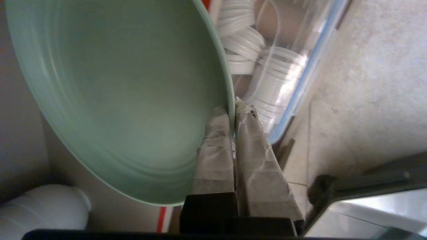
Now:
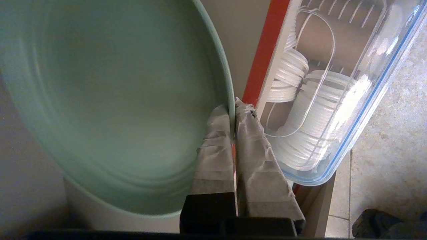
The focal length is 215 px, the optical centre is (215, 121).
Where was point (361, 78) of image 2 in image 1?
[301, 52]
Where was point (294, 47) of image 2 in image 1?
[252, 26]
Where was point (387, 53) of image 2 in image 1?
[318, 31]
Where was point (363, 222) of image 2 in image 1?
[316, 187]
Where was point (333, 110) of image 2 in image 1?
[281, 80]
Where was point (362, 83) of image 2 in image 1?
[303, 56]
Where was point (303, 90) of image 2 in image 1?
[260, 64]
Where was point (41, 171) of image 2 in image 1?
[24, 133]
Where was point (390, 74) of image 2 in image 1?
[322, 48]
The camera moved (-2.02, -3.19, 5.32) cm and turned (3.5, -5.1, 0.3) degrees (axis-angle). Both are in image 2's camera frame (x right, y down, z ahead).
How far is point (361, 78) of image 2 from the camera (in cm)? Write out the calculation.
Match in image 1: (301, 52)
Lens distortion: small
Corrected for the turn = (301, 52) rotated by (-3.5, 5.1, -0.3) degrees = (322, 63)
Parallax in x = 322 - 361 = -39 px
Pixels from centre = 322 - 215 = 107 px
Depth = (focal length · move right - pixels from centre · move ahead) / parallax = (215 · (-2.02) - 107 · 5.32) / (-39) = (-434.3 - 569.24) / (-39) = -1003.54 / (-39) = 25.7 cm
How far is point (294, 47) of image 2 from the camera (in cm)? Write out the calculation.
Match in image 1: (252, 26)
Lens distortion: small
Corrected for the turn = (252, 26) rotated by (-3.5, 5.1, -0.3) degrees = (270, 39)
Parallax in x = 270 - 294 = -24 px
Pixels from centre = 270 - 215 = 55 px
Depth = (focal length · move right - pixels from centre · move ahead) / parallax = (215 · (-2.02) - 55 · 5.32) / (-24) = (-434.3 - 292.6) / (-24) = -726.9 / (-24) = 30.3 cm
